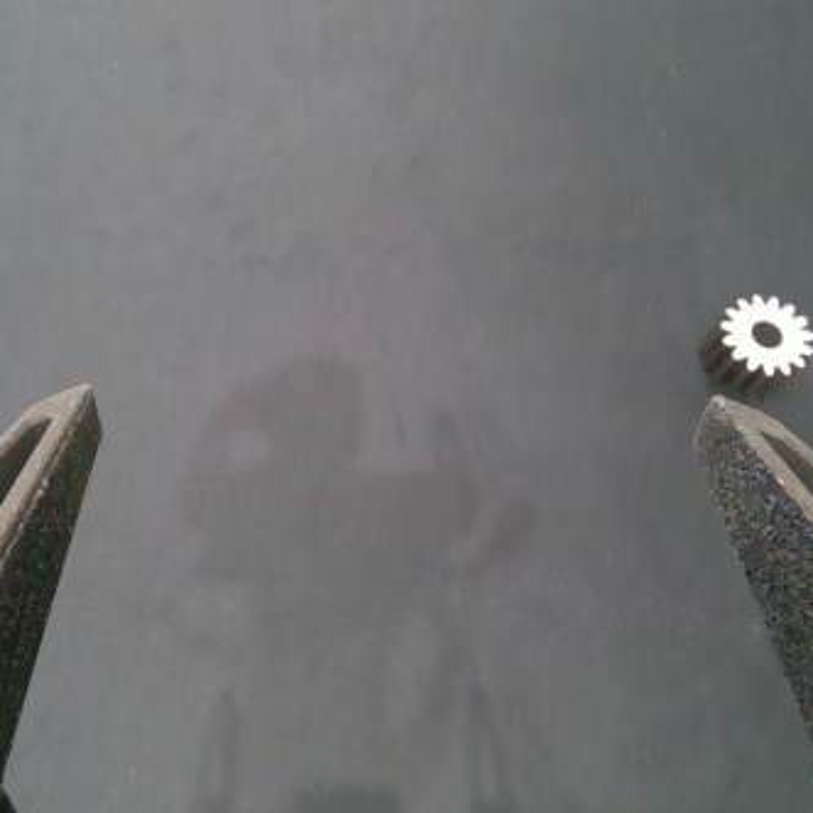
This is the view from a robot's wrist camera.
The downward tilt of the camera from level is 66°.
